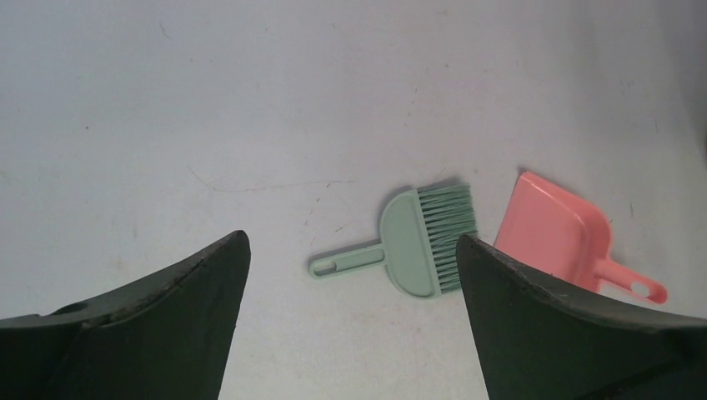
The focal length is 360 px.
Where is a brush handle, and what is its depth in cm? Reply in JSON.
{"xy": [359, 258], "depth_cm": 37.6}
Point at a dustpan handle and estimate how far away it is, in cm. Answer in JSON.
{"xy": [617, 274], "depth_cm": 41.7}
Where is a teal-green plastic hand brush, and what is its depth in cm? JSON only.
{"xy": [428, 216], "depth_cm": 40.2}
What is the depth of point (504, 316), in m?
0.101
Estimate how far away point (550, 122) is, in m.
0.468
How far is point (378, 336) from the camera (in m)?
0.369
